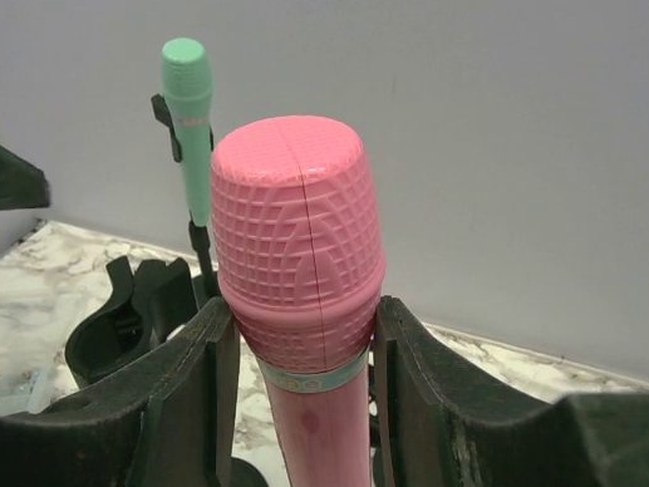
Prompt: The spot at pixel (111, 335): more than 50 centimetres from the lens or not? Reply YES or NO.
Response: NO

